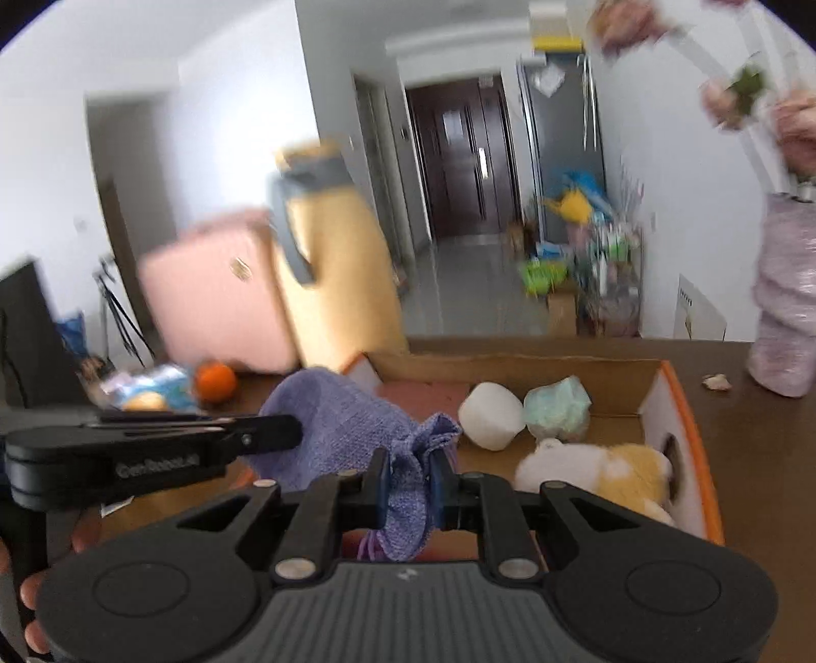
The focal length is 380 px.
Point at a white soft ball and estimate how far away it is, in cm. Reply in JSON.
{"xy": [490, 415], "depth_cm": 33.4}
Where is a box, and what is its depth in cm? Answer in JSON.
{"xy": [509, 364], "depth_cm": 36.8}
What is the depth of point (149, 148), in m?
2.63
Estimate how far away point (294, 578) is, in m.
0.05
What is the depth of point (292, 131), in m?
2.29
